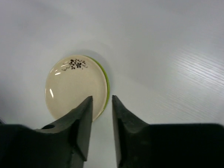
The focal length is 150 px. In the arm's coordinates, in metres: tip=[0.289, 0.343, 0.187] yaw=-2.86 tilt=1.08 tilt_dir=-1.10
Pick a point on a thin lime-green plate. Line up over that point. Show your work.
Thin lime-green plate: pixel (108, 85)
Going straight down, the gripper lands at: (130, 102)
Offset right in the image ≈ -0.040 m
Offset up in the image ≈ 0.034 m
Image right, in the arm's axes = (cos(yaw), sin(yaw)) = (cos(-2.86), sin(-2.86)) = (-0.961, -0.278)
Image up, in the arm's axes = (-sin(yaw), cos(yaw)) = (0.278, -0.961)
Move = offset right · image right + offset up · image up = -0.040 · (-0.961, -0.278) + 0.034 · (0.278, -0.961) = (0.048, -0.022) m
New position = tip + move = (0.289, 0.343) + (0.048, -0.022) = (0.337, 0.321) m
Distance to move = √(0.048² + (-0.022)²) = 0.053 m
Lined up before moving (within 0.02 m)? 0.053 ≥ 0.02, so no
